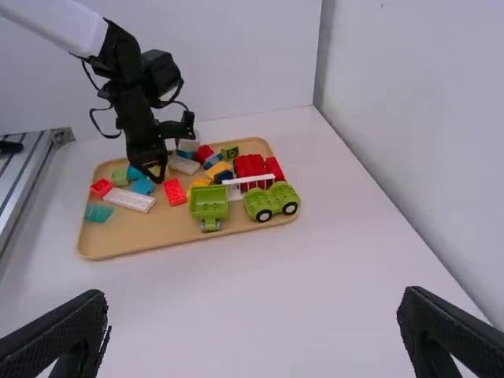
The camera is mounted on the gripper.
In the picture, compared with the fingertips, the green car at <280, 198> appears higher.
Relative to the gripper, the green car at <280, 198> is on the right.
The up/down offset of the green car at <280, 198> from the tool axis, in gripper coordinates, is 17 cm down.
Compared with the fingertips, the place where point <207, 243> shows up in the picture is higher.
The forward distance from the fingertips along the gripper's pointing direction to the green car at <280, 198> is 41 cm.
